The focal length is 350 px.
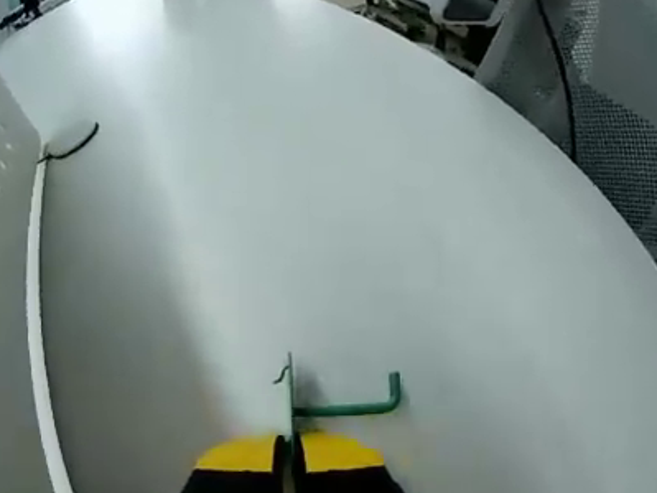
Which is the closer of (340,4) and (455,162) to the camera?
(455,162)

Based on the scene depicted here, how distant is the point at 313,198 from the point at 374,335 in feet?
0.26

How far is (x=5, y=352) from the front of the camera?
10.1cm

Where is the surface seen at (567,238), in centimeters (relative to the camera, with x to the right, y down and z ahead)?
(13.8, -0.7, 16.6)

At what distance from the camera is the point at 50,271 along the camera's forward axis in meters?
0.16

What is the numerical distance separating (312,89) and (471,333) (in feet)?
0.65

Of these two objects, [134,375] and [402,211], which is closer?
[134,375]

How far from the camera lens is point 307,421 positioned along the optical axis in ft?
0.39

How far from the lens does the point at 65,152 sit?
0.22 metres

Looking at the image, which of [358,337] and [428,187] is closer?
[358,337]

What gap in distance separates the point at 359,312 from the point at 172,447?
96 mm

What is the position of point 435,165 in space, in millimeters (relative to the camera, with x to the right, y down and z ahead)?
(63, -47, 193)

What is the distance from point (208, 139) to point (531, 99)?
24.9 cm

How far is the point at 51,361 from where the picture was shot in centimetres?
12.8

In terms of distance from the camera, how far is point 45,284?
0.15 m

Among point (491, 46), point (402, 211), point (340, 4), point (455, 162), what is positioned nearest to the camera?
point (402, 211)

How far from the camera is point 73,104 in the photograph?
0.886 ft

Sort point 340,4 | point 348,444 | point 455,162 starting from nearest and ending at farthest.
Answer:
1. point 348,444
2. point 455,162
3. point 340,4

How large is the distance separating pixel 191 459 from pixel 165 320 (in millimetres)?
63

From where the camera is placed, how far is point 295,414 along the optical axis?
120 mm

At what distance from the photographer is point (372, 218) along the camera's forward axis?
172 millimetres

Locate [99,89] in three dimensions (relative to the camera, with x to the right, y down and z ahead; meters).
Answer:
(-0.230, -0.170, 0.279)

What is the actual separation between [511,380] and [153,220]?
19.6 cm
